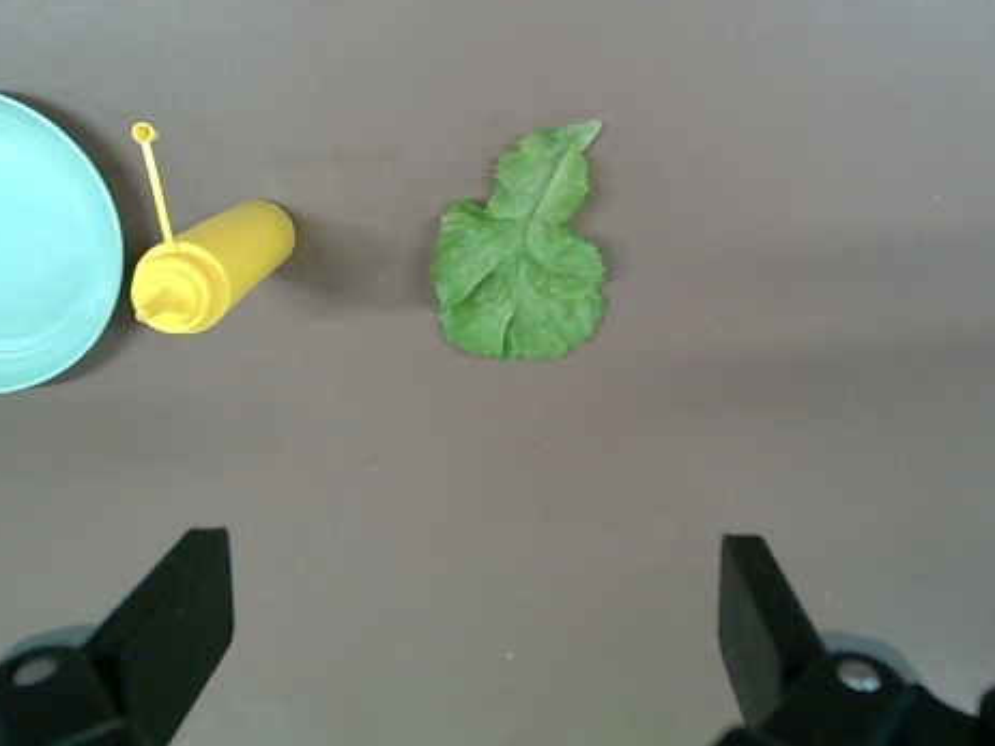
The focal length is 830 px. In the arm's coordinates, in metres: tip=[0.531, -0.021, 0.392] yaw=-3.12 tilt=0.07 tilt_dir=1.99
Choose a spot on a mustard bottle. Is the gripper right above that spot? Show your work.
Mustard bottle: at (213, 267)
Spot straight below the gripper: (500, 240)
Offset right in the picture ≈ -0.142 m
Offset up in the picture ≈ 0.009 m (as if seen from straight overhead; perspective puts the point's pixel below the landing spot)
Picture right, in the arm's axes = (cos(yaw), sin(yaw)) = (cos(-3.12), sin(-3.12)) = (-1.000, -0.022)
Picture up, in the arm's axes = (-sin(yaw), cos(yaw)) = (0.022, -1.000)
Move = offset right × picture right + offset up × picture up = -0.142 × (-1.000, -0.022) + 0.009 × (0.022, -1.000) = (0.142, -0.006) m
Goal = tip + move = (0.531, -0.021) + (0.142, -0.006) = (0.673, -0.027) m
Length of the move = √(0.142² + (-0.006)²) = 0.142 m
Lined up (within 0.02 m)? 0.142 ≥ 0.02, so no
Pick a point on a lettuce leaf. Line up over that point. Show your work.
Lettuce leaf: at (523, 254)
Spot straight below the gripper: (500, 240)
Offset right in the picture ≈ 0.014 m
Offset up in the picture ≈ -0.010 m
Picture right, in the arm's axes = (cos(yaw), sin(yaw)) = (cos(-3.12), sin(-3.12)) = (-1.000, -0.022)
Picture up, in the arm's axes = (-sin(yaw), cos(yaw)) = (0.022, -1.000)
Move = offset right × picture right + offset up × picture up = 0.014 × (-1.000, -0.022) + (-0.010) × (0.022, -1.000) = (-0.014, 0.010) m
Goal = tip + move = (0.531, -0.021) + (-0.014, 0.010) = (0.517, -0.011) m
Length of the move = √((-0.014)² + 0.010²) = 0.017 m
Lined up to begin with (within 0.02 m)? 0.017 < 0.02, so yes
